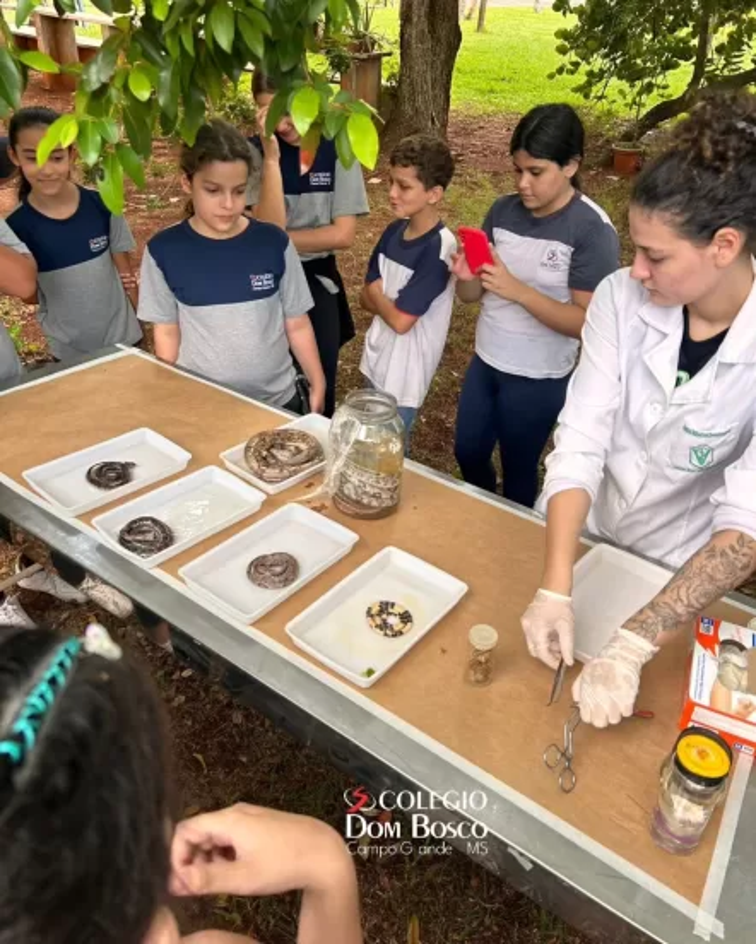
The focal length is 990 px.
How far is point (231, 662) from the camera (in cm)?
144.1
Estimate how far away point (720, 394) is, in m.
1.59
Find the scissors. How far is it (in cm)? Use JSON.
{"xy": [565, 755], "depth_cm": 131.8}
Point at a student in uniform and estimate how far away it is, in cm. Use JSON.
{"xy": [529, 303], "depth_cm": 219.8}
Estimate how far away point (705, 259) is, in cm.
150.9
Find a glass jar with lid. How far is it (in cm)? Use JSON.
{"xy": [690, 789], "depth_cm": 119.3}
